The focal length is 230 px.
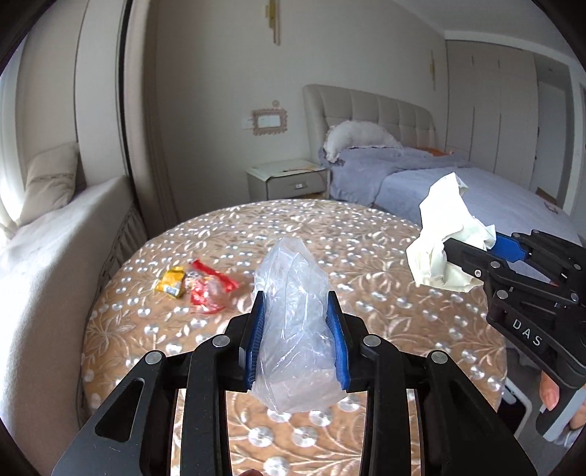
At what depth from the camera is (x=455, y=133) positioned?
99.88 inches

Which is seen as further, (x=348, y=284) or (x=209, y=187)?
(x=209, y=187)

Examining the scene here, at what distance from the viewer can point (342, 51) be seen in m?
1.451

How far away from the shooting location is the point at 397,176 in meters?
1.144

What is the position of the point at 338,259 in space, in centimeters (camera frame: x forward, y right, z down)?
(42.5, 8.7, 4.1)

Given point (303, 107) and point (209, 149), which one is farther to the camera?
point (303, 107)

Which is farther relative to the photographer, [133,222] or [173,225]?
[173,225]

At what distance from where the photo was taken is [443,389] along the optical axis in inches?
1.79

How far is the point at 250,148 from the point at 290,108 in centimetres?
44.0

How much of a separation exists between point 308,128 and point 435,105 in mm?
2181

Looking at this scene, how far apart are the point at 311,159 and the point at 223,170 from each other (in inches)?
26.73

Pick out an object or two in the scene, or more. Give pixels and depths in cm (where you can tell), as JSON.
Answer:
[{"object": "bed", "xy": [496, 197]}, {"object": "yellow wrapper", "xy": [171, 282], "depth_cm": 33.5}, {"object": "red wrapper", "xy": [208, 289], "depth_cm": 30.1}, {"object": "round table", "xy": [367, 233], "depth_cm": 50.9}, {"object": "cushioned window seat", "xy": [52, 237]}, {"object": "crumpled clear plastic bag", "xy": [293, 330]}]

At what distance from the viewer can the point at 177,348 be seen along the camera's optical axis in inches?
9.95

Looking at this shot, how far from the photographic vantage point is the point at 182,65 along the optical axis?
102.1 cm

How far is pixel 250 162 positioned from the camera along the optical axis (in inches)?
62.62

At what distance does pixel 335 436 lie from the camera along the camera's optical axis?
0.160m

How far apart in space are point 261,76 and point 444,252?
66.63 inches

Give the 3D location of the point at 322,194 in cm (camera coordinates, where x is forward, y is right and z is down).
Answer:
(157.7, 20.8, -30.9)
